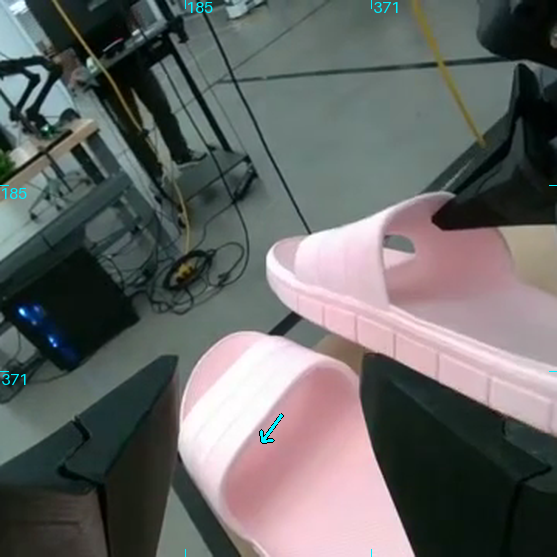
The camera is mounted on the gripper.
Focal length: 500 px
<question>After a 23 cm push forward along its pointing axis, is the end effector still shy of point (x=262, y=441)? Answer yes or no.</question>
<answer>No.</answer>
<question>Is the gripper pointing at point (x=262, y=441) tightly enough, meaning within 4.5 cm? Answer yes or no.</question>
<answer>No.</answer>
